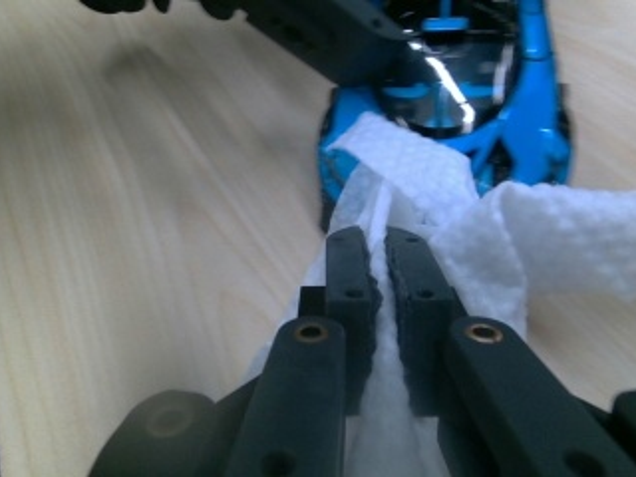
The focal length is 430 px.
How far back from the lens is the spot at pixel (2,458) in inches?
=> 4.6 in
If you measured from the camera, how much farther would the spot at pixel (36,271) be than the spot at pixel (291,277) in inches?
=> 0.9 in
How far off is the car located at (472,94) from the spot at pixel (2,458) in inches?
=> 6.3 in
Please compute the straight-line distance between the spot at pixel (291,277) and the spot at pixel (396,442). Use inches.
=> 2.5 in
